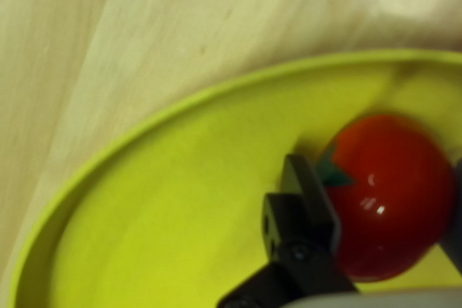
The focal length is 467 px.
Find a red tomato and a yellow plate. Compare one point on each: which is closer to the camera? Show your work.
Red tomato: pixel (388, 215), depth ≈ 13.9 cm
Yellow plate: pixel (150, 255), depth ≈ 18.8 cm
Comparison: 13.9 < 18.8
Closer to the camera: red tomato
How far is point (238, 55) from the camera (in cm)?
14.7
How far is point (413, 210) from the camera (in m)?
0.138
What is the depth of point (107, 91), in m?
0.153
